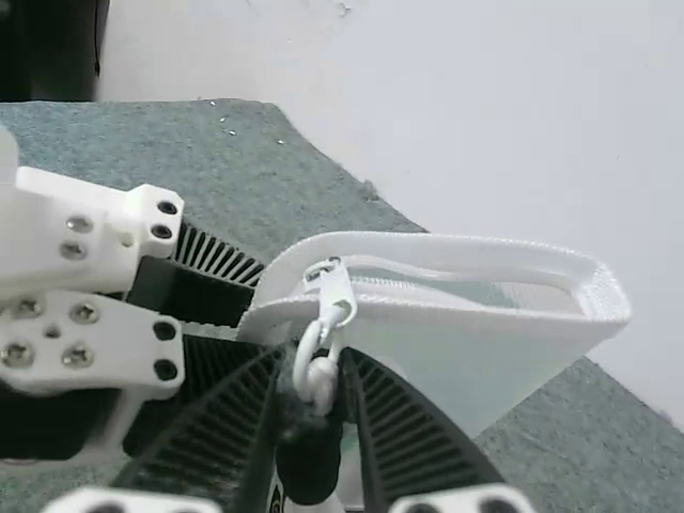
Range to point (450, 453)?
Answer: 87 mm
How far off is point (200, 37) from whoever took this picture?
Answer: 837 mm
What's the depth to point (257, 74)?
Answer: 753 mm
